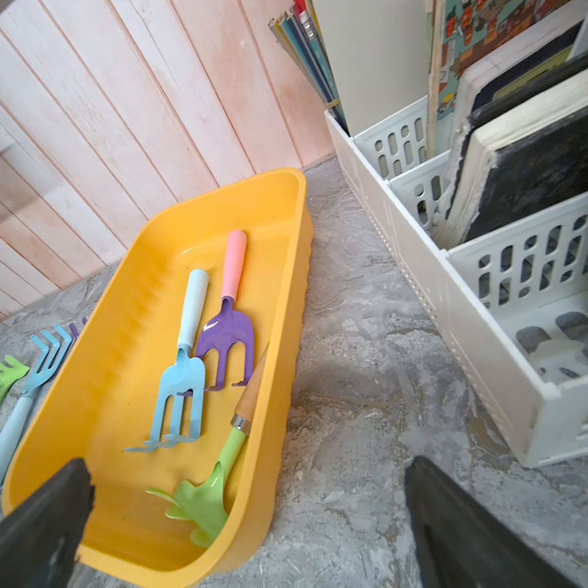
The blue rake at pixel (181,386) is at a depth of 33 centimeters.
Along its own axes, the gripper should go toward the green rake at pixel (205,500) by 4 centimeters left and 16 centimeters down.
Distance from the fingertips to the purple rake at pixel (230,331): 25 centimeters.
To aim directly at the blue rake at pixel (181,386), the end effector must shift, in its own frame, down.
